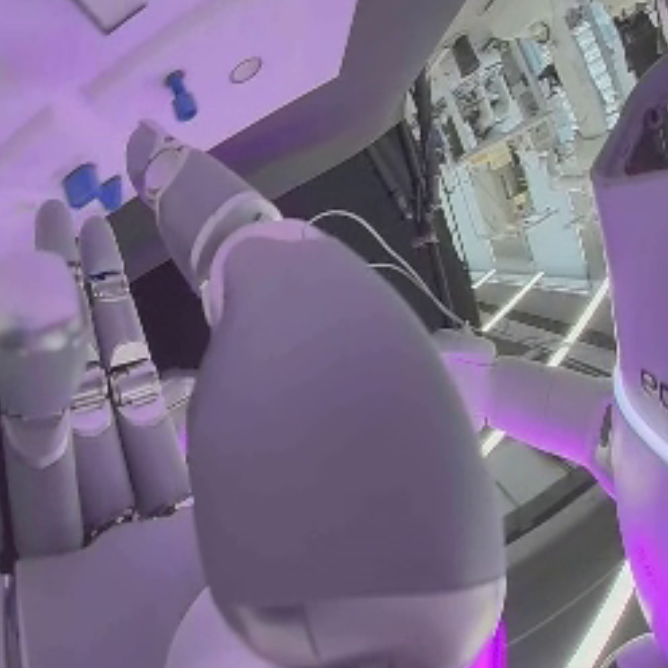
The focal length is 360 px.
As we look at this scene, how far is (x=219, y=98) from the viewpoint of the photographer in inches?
8.28

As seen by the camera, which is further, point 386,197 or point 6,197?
point 386,197

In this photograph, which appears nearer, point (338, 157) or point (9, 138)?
point (9, 138)

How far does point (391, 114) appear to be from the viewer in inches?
21.84

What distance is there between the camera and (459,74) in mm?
2894

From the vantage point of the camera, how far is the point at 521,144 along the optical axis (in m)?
2.99

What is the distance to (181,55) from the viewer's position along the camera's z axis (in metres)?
0.14

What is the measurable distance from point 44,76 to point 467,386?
53.1 cm

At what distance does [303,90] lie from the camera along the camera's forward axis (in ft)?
0.93

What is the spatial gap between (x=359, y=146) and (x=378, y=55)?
1.174 feet

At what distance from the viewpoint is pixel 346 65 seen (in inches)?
11.32

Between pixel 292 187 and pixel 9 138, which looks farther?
pixel 292 187

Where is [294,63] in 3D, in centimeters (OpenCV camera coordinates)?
(-1.9, -15.3, 23.0)

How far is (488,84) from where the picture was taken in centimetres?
303.0

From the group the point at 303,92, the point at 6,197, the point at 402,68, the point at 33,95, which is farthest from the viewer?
the point at 402,68

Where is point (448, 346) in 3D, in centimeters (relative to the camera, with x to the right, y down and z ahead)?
(16.3, 1.5, 52.1)

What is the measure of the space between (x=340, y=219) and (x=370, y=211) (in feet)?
0.22

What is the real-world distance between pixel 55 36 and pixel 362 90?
337 mm

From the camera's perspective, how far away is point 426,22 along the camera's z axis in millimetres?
291

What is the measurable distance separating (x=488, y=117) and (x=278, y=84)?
3533mm

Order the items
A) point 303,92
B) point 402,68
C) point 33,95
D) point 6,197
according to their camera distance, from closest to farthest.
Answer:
point 33,95
point 6,197
point 303,92
point 402,68

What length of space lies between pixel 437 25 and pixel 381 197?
0.45m

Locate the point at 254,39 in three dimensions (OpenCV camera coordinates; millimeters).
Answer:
(-36, -133, 174)
